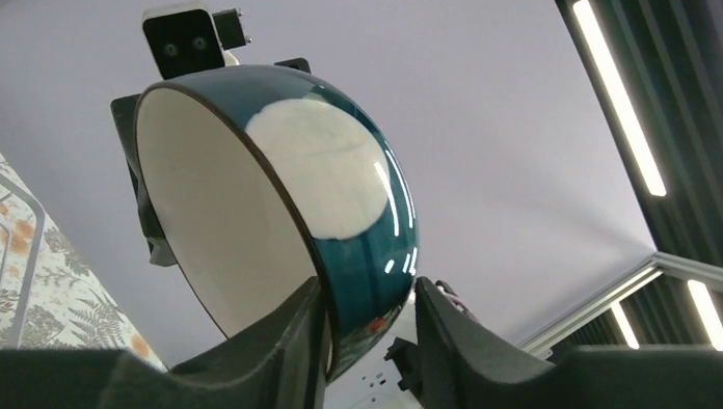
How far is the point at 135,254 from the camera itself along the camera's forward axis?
0.793m

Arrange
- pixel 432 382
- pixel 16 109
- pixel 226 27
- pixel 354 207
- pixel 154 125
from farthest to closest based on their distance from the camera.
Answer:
1. pixel 16 109
2. pixel 226 27
3. pixel 154 125
4. pixel 354 207
5. pixel 432 382

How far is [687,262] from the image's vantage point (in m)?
0.867

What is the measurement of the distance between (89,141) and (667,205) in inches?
104.78

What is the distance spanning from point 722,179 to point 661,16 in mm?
806

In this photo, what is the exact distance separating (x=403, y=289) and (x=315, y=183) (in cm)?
4.5

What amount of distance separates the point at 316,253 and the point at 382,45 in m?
0.753

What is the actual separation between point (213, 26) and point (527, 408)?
0.303 m

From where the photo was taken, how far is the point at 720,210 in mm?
2080

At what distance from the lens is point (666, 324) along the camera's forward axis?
9.555 feet

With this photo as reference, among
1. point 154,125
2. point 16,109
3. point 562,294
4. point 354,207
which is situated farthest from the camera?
point 562,294

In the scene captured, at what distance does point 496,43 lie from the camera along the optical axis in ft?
2.738

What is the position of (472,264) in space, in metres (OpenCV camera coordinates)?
(0.221, 0.120, 0.881)

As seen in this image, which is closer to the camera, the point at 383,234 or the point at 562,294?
the point at 383,234

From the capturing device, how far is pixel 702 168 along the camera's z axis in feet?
6.866

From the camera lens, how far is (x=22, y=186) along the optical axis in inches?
26.95

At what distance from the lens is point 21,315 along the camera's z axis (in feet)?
1.736

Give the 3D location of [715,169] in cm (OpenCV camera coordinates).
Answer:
(166.8, -16.5, 203.6)

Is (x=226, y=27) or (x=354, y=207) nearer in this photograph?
(x=354, y=207)

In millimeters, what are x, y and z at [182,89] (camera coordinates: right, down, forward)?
(-53, -34, 135)

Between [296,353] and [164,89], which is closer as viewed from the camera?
[296,353]

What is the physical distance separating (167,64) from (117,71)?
1.828ft

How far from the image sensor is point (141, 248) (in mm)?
793
